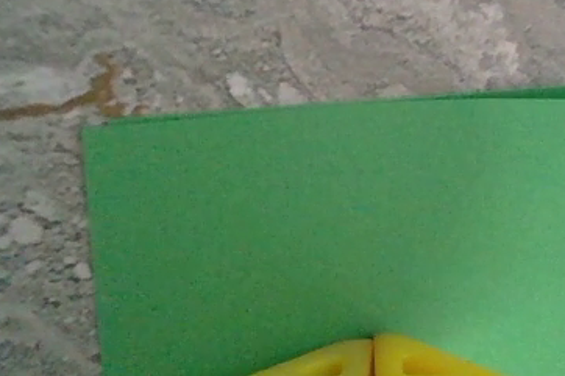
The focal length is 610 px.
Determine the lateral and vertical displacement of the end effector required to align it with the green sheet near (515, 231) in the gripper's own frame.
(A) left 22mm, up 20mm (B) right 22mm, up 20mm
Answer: B
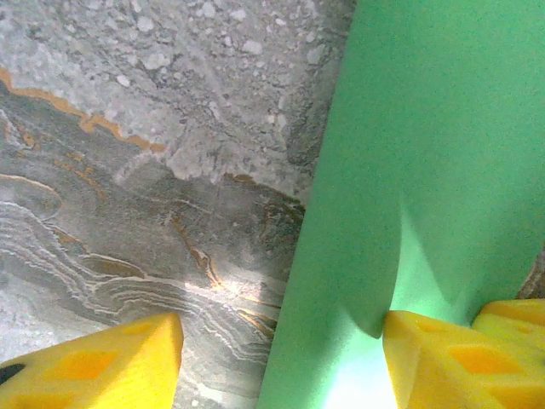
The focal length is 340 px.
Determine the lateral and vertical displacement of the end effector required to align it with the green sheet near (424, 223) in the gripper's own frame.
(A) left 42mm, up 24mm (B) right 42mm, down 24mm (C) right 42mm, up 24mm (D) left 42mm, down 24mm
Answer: C
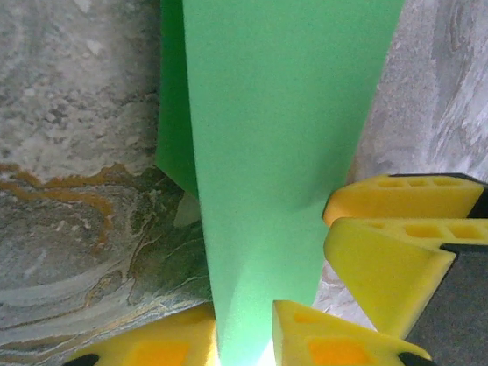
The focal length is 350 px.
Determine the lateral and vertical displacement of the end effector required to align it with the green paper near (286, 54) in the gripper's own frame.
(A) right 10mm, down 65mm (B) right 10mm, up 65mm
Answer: B
